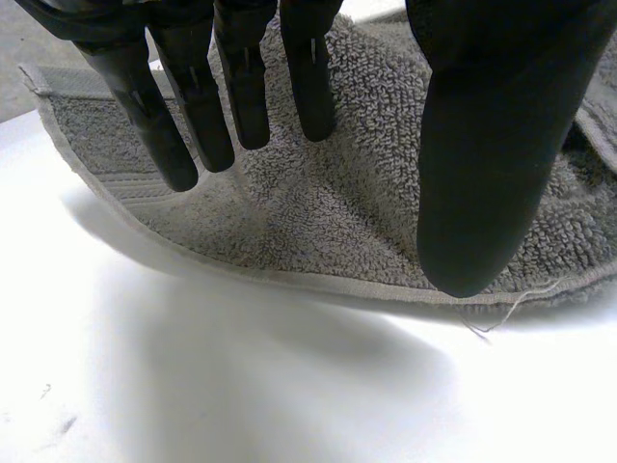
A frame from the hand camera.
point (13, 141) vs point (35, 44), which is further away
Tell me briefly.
Point (35, 44) is the more distant one.
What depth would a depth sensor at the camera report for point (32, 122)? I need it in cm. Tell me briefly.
It's about 51.9 centimetres away.
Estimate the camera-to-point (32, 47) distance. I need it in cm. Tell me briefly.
About 55.2 centimetres.
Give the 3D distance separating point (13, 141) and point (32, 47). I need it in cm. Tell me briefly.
roughly 18.0 centimetres
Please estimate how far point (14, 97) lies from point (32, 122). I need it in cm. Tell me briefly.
About 8.1 centimetres, straight-line.
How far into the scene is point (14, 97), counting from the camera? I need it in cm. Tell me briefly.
55.6 centimetres.
